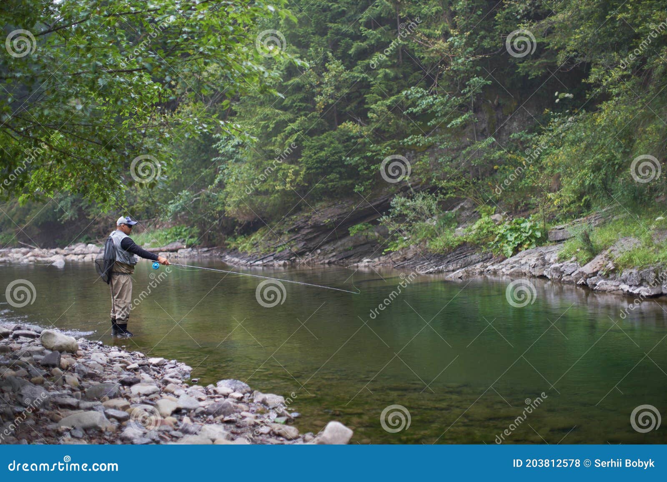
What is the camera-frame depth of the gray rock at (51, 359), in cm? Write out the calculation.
Opposite edges: (39, 362), (60, 361)
Physical size across the line of sight: about 23.7 cm
Apparent size = sqrt((60 - 39)^2 + (362 - 361)^2) = 21 px
Focal length: about 540 px
Depth = focal length * physical size / apparent size = 540 * 23.7 / 21 = 609.4 cm
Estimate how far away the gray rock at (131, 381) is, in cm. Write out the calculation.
Opposite edges: (119, 382), (140, 380)
Physical size across the line of sight: about 23.9 cm
Apparent size = sqrt((140 - 119)^2 + (382 - 380)^2) = 21 px
Depth = focal length * physical size / apparent size = 540 * 23.9 / 21 = 614.6 cm
